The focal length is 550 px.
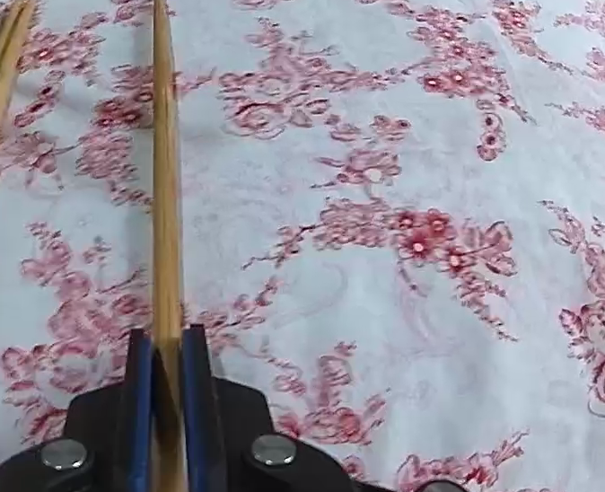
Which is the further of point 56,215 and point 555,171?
point 555,171

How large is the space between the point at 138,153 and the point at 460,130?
0.112 metres

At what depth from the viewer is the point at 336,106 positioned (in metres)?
0.189

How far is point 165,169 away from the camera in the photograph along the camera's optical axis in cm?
16.1

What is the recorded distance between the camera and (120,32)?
0.202 m

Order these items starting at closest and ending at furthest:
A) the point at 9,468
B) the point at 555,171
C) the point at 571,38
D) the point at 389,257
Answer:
the point at 9,468 < the point at 389,257 < the point at 555,171 < the point at 571,38

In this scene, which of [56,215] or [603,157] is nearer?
[56,215]

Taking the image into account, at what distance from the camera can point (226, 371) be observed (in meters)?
0.130

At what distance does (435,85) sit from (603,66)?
109mm

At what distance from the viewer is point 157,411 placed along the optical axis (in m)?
0.115

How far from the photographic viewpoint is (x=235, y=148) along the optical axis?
0.172 metres

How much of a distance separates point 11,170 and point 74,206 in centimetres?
2.8

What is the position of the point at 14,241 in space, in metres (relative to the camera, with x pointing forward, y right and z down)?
(0.141, -0.081, -0.001)

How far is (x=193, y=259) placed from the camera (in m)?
0.146

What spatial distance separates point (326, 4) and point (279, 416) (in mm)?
179

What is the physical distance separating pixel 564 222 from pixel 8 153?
0.609ft

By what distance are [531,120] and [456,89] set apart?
0.033 metres

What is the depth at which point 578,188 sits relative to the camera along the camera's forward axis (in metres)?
0.182

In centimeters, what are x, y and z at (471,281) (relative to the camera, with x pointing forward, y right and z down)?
(15.4, 4.9, 1.0)

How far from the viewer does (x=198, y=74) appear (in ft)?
0.625

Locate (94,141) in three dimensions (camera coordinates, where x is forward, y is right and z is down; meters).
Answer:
(0.166, -0.066, -0.034)

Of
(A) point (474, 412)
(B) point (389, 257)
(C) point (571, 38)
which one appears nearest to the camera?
(A) point (474, 412)

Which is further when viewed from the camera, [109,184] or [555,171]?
[555,171]
